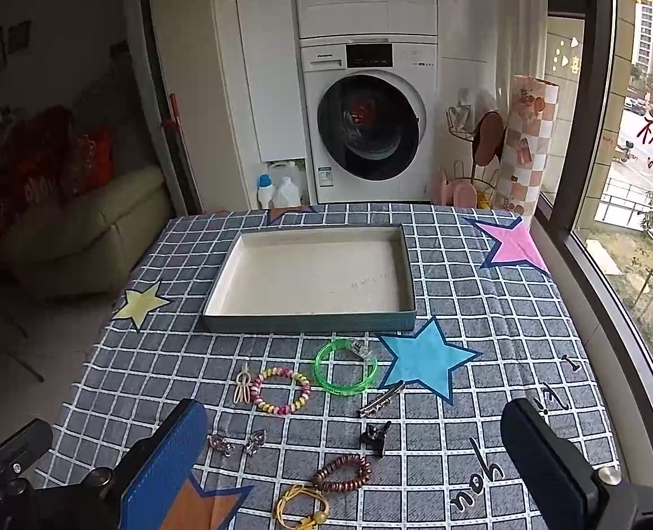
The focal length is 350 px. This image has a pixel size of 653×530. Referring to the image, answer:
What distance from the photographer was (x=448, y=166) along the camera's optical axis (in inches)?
62.70

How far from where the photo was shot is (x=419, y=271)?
1.745 feet

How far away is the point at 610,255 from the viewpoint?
102.1 cm

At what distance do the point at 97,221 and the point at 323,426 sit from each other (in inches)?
46.23

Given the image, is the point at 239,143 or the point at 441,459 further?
the point at 239,143

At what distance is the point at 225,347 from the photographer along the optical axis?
452mm

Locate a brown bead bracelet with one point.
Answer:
(342, 473)

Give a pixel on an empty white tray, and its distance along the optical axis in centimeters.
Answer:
(226,279), 54.7 centimeters

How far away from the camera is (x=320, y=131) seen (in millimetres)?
1525

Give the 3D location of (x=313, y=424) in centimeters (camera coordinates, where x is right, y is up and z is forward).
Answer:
(-1.6, -17.2, 35.1)

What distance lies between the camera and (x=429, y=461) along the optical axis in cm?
30.1

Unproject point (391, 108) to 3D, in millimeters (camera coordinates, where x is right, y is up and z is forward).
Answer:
(253, 649, 1310)

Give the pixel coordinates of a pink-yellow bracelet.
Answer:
(281, 390)

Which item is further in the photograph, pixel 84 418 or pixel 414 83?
pixel 414 83

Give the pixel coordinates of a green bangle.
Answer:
(346,367)

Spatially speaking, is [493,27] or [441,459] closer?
[441,459]

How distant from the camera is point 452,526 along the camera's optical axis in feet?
0.79

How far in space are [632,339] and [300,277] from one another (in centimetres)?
102.5

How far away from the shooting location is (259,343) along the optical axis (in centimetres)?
45.1

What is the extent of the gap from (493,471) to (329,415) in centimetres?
19.0

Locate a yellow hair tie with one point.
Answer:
(301,511)

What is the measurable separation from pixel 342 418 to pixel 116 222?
1201 millimetres
